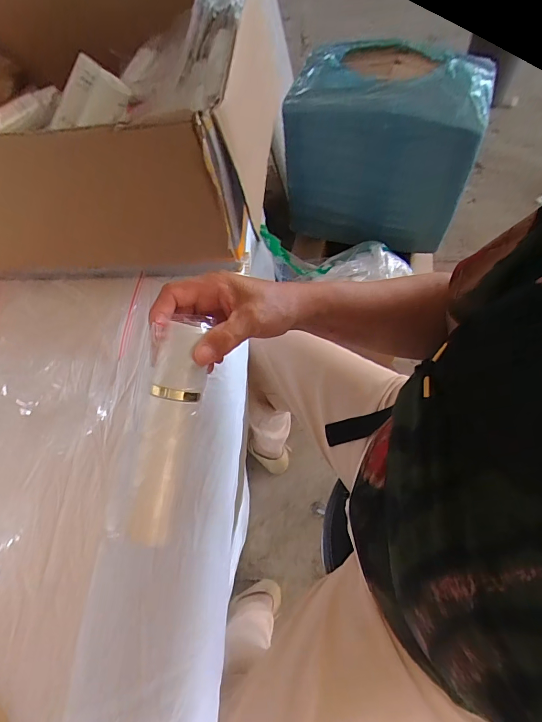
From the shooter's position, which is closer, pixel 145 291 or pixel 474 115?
pixel 145 291

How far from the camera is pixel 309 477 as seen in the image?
101.2 cm

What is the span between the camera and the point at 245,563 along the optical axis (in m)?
0.914

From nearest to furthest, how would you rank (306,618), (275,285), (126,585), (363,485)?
(275,285) < (126,585) < (363,485) < (306,618)

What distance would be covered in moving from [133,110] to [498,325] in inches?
22.52

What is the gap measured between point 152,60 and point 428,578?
686 millimetres

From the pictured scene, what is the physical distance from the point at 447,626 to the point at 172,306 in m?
0.287

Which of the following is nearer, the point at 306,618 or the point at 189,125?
the point at 189,125

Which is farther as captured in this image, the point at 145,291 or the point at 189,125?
the point at 145,291

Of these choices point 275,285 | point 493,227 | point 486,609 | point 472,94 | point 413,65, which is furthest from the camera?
point 493,227

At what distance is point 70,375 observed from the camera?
0.470 meters

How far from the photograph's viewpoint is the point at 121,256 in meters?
0.500

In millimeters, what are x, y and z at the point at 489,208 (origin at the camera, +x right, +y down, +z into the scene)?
(884, -616, 1537)

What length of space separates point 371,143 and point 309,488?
0.855 metres

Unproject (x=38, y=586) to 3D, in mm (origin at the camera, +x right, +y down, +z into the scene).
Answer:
(-218, 211, 356)

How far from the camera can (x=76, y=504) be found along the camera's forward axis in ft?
1.280

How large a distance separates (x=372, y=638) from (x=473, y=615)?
0.253 metres

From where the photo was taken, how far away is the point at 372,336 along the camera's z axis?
405mm

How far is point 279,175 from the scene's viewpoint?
38.66 inches

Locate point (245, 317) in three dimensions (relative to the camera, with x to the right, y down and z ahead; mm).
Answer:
(-19, -33, 294)

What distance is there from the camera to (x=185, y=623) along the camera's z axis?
1.177ft

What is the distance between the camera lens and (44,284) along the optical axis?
0.530 metres

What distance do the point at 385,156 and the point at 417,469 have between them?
84.4cm
